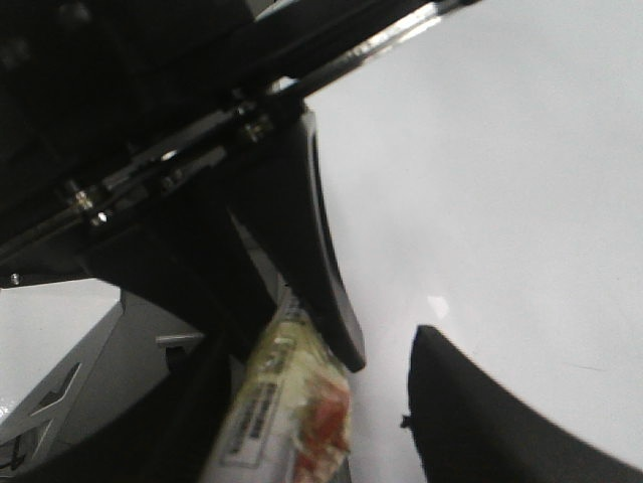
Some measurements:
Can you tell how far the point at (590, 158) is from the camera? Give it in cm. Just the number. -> 25.1
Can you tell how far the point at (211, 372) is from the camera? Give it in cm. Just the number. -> 9.2
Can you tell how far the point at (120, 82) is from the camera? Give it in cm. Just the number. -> 8.6
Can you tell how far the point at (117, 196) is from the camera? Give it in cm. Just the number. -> 10.8
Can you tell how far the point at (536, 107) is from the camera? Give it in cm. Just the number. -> 28.2
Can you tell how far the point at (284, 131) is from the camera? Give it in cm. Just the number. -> 10.0
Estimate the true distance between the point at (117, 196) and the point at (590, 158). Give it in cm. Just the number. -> 23.1
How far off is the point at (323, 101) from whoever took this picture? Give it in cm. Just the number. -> 39.7
